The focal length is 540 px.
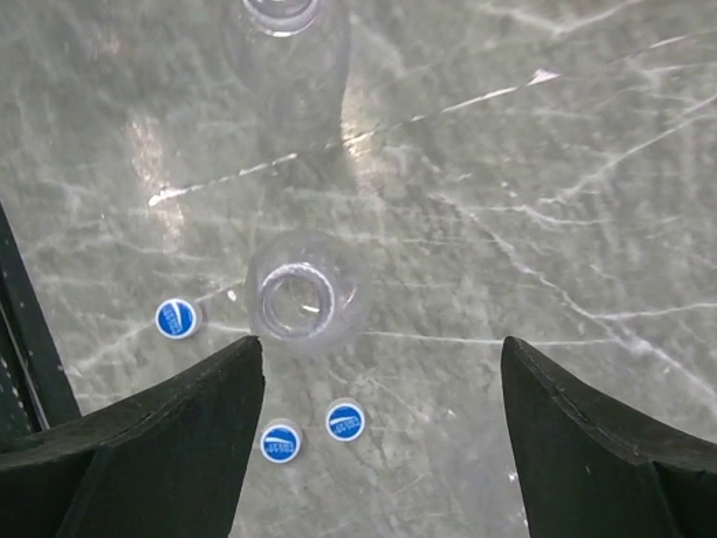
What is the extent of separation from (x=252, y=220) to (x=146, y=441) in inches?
13.28

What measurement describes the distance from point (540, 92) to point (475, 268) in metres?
0.148

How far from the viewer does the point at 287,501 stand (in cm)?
41.6

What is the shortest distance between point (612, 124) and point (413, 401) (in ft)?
0.893

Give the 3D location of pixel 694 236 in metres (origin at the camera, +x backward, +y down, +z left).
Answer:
(-0.424, -0.027, -0.277)

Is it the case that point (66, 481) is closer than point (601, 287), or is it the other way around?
point (66, 481)

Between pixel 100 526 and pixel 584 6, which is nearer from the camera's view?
pixel 100 526

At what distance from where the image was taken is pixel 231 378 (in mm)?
123

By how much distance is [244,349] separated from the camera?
13.5 cm

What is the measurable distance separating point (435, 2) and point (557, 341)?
0.281m

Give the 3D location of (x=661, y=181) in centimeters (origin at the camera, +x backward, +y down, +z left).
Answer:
(-42.2, -7.1, -24.7)

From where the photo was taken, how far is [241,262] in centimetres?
41.2

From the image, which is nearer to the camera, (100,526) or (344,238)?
(100,526)

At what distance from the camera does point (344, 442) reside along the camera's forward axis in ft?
1.368

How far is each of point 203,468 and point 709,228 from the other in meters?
0.458

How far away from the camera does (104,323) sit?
16.14 inches

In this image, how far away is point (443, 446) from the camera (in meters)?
0.420

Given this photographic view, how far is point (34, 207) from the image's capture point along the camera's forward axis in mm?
407

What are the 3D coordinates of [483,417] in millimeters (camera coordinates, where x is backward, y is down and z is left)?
(-420, 119, -99)

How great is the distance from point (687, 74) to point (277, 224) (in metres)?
0.352

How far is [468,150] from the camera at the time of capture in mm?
417
